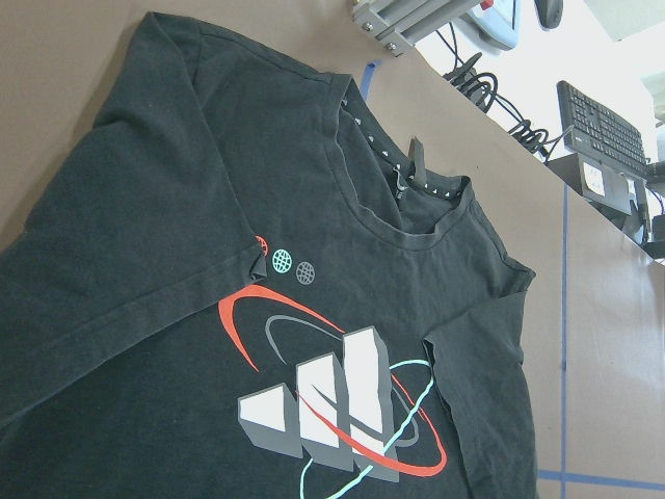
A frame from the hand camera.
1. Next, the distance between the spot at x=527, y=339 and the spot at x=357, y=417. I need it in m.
0.283 meters
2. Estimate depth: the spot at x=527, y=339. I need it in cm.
57.4 centimeters
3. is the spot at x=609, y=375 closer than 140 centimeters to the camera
yes
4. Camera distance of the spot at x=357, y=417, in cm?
38.8 centimeters
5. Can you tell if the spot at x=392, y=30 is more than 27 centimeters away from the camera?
yes
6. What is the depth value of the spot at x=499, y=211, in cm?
58.0 centimeters
